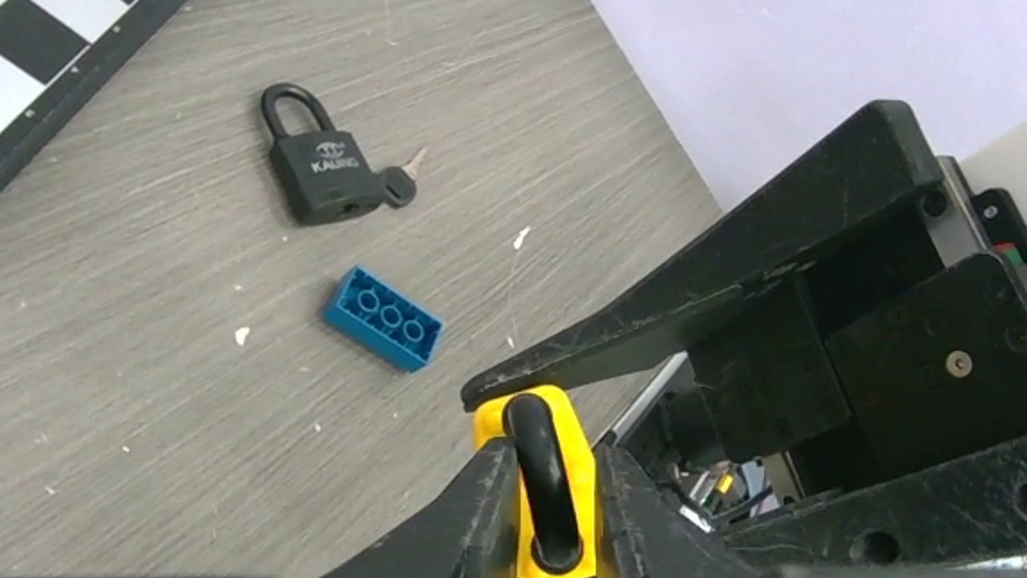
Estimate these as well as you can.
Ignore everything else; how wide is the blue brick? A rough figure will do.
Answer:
0.04 meters.
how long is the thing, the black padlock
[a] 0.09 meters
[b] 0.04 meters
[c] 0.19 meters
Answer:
a
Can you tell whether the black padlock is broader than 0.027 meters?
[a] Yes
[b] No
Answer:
a
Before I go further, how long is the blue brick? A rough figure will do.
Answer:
0.07 meters.
